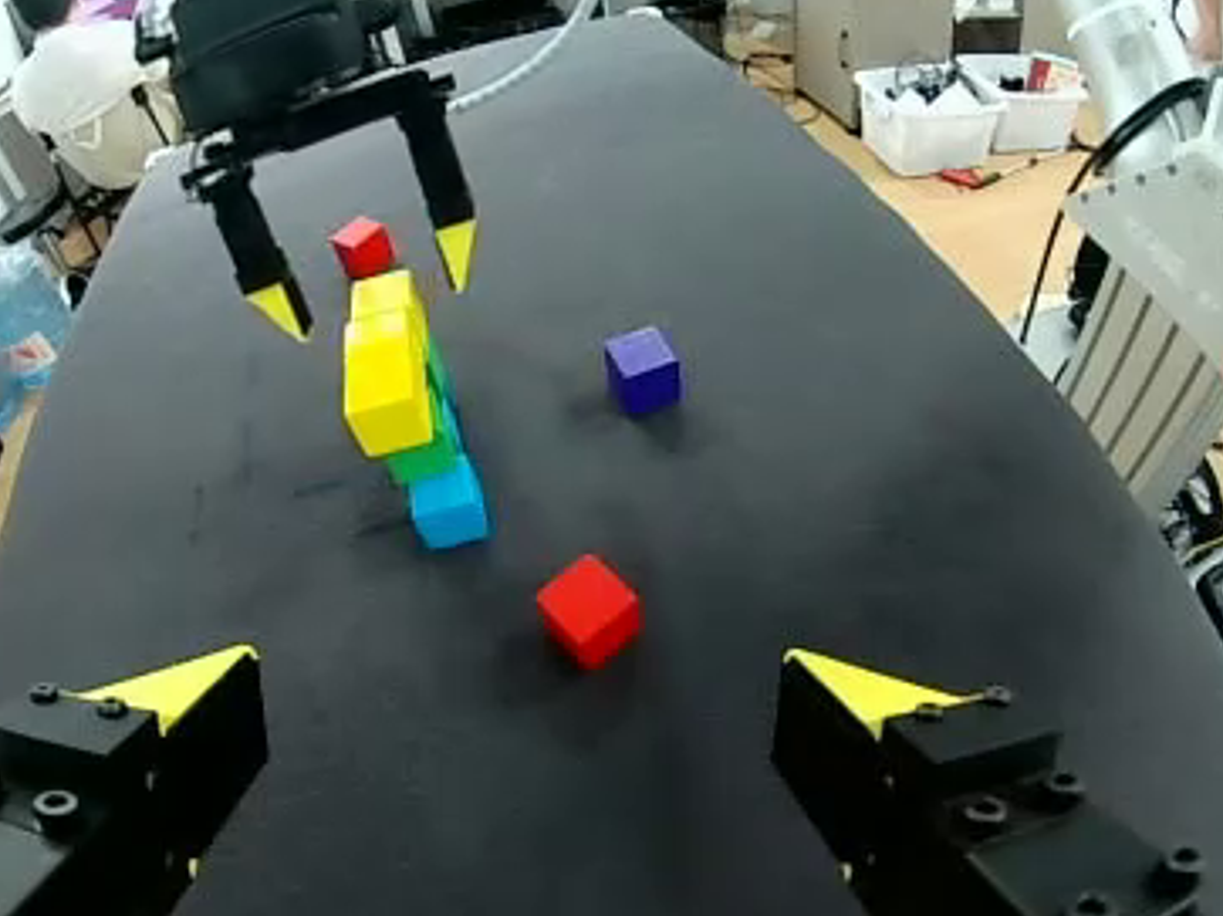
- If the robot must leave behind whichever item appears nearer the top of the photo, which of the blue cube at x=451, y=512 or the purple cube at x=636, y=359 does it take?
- The blue cube.
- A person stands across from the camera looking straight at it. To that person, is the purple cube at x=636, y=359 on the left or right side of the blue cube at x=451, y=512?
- Left.
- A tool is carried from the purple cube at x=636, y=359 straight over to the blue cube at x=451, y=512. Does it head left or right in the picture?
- Left.
